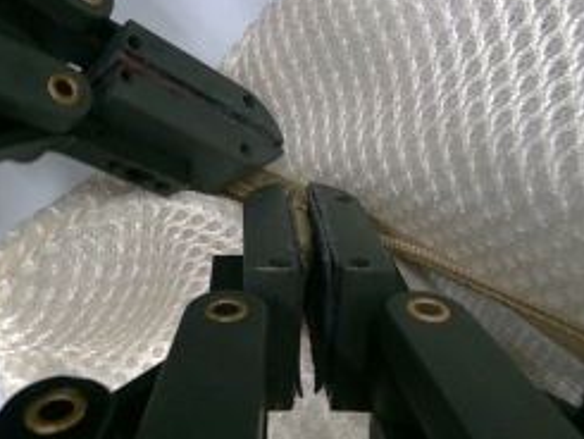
Depth reading at pixel (x=84, y=101) in millimeters? Leave out the unit.
77

Say whether pixel (x=241, y=1) is located less than 200 mm from the camera that shot this. Write 1 for yes and 0 for no.
1

Tell me the distance from the viewpoint to pixel (x=96, y=20). Report lengths in millimeters. Leave out the unit.
87

How distant is pixel (x=287, y=113) from pixel (x=94, y=82) in millimeters? Leave out the unit.
44

Camera-to-pixel (x=94, y=82) range in millimeters? Leave out the unit.
86

Is pixel (x=351, y=223) nearer to the point the photo was taken from than pixel (x=287, y=113)? Write 1 for yes and 0 for no.
1

